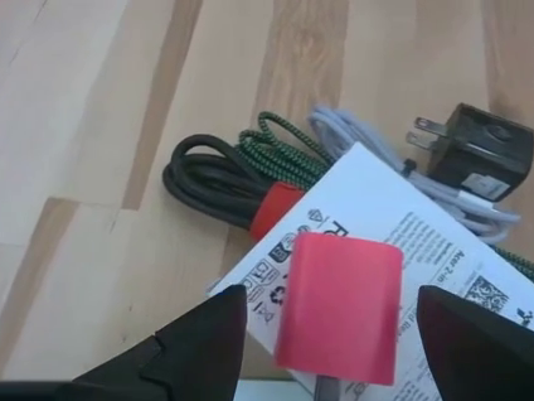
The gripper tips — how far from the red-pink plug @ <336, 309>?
0.1 inches
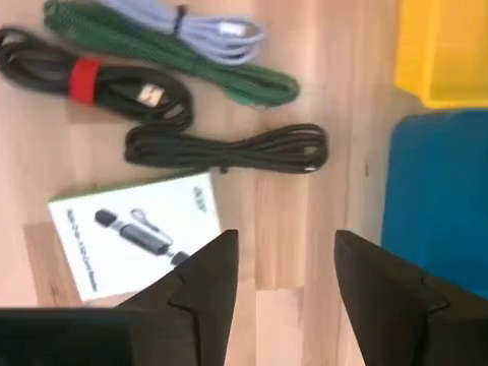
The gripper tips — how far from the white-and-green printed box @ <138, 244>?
6.7 inches
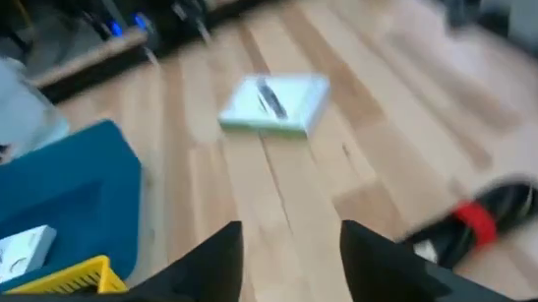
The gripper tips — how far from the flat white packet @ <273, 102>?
11.4 inches
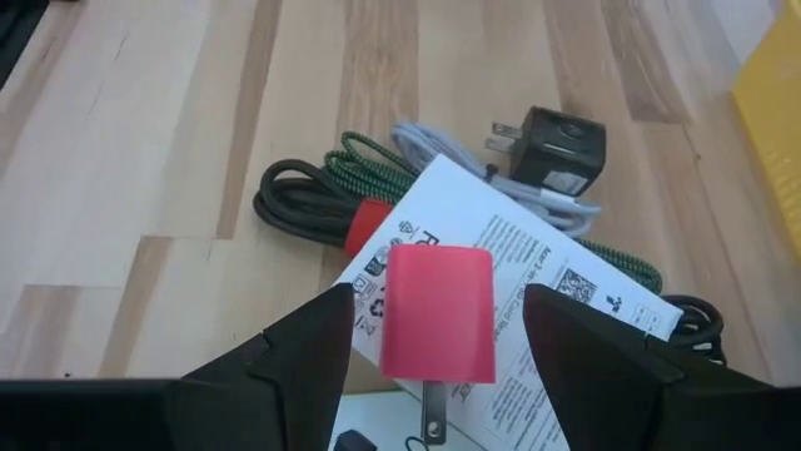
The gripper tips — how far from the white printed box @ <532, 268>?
2.4 inches
